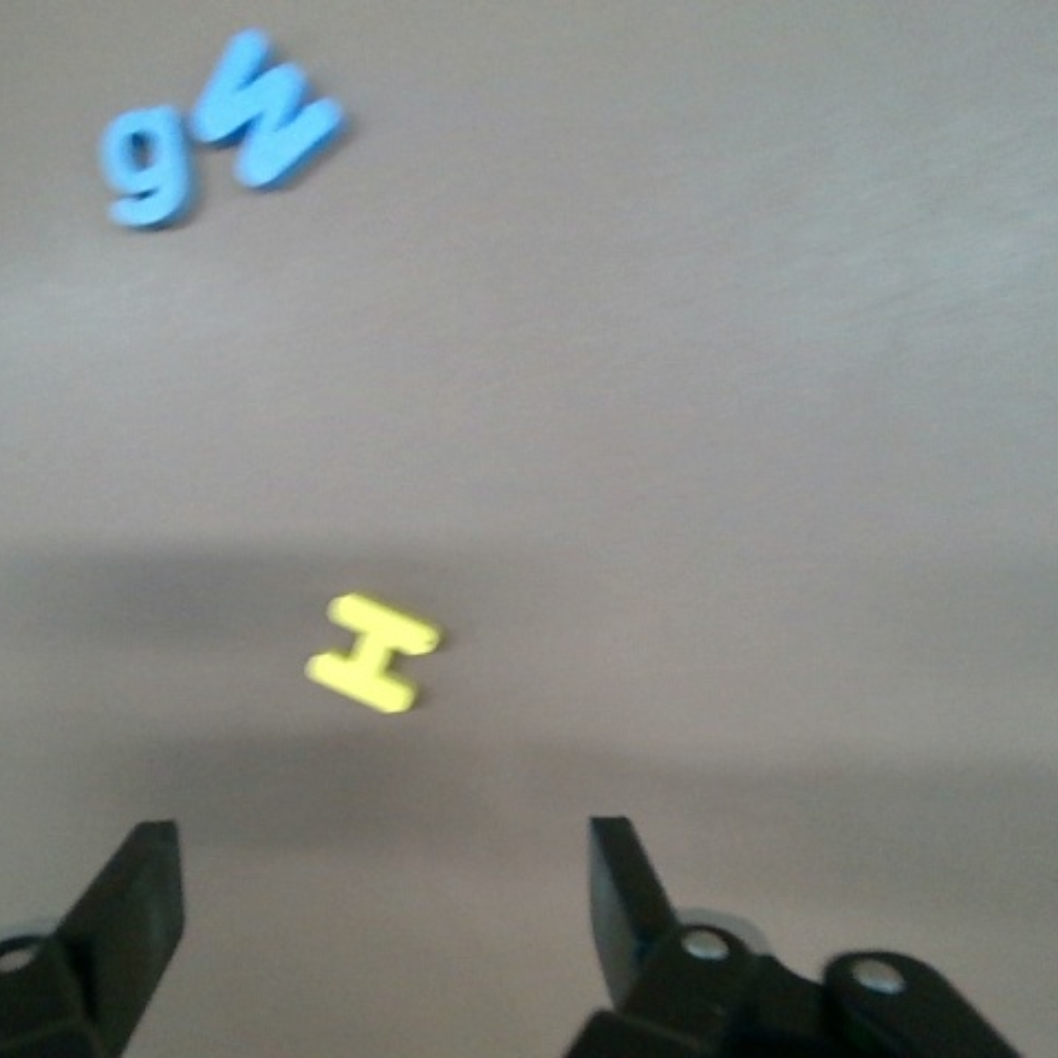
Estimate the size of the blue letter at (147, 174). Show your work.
Actual span ≈ 3.4 cm
Endpoints: (136, 110), (157, 225)
Span in the image = √((157 - 136)² + (225 - 110)²) = 117 px
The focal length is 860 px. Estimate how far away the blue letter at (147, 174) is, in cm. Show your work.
Depth = focal length · actual span / span in the image = 860 · 3.4 / 117 = 25.0 cm
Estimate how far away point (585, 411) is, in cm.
24.5
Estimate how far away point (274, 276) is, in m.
0.257
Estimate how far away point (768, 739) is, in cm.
24.8
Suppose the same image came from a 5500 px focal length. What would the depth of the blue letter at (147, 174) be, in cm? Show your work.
Depth = focal length · actual span / span in the image = 5500 · 3.4 / 117 = 159.8 cm
